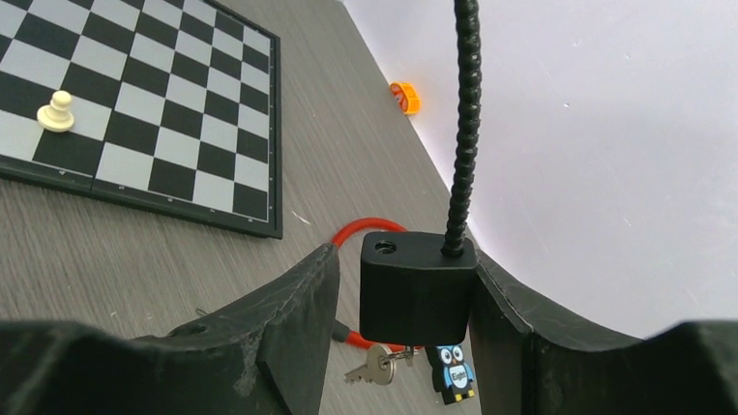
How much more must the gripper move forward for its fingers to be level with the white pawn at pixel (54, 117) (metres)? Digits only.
0.163
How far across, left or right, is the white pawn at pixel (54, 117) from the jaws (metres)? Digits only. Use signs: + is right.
-0.259
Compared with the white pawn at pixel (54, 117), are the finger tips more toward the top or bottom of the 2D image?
bottom
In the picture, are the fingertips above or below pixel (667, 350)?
above
